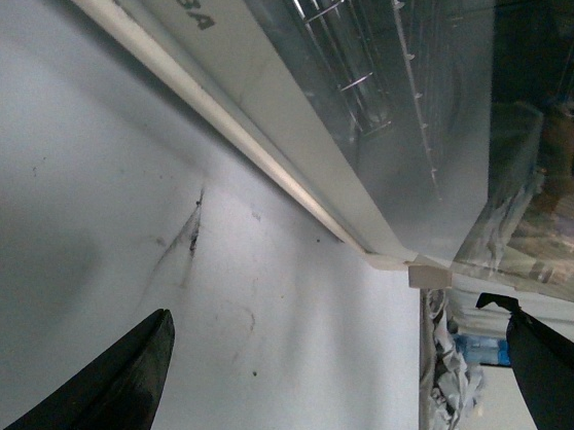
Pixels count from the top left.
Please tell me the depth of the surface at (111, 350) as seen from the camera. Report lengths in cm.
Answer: about 8.3 cm
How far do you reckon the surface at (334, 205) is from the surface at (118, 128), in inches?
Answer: about 4.8 in
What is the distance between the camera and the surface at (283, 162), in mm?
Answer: about 177 mm
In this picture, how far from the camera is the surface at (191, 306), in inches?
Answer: about 6.6 in
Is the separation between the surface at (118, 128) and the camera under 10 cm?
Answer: no
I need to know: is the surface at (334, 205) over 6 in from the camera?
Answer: yes
